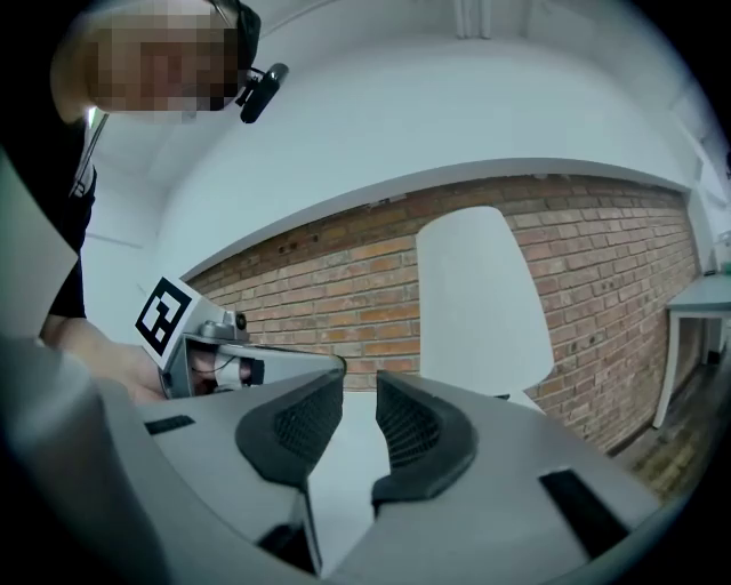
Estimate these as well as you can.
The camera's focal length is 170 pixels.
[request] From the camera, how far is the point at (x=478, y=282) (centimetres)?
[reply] Depth: 13.8 cm.
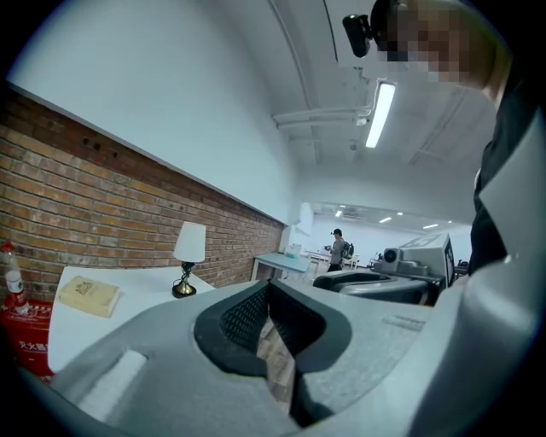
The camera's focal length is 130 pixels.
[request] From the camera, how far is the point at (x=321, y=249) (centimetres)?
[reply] Depth: 497.9 cm.
